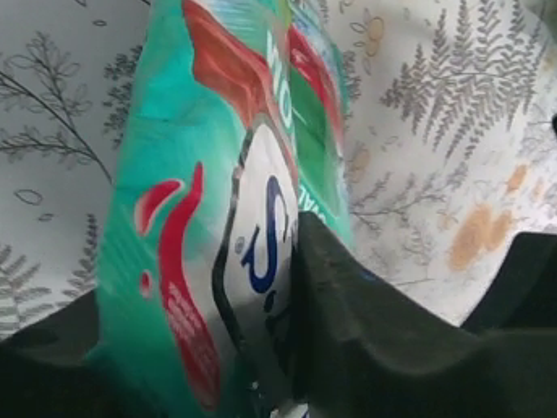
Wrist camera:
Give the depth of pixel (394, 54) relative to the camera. It's 27.3 centimeters away.
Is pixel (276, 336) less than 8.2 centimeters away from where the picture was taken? no
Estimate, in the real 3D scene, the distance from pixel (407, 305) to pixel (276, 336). approx 2.4 centimeters
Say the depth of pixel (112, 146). About 19.3 centimeters from the camera.
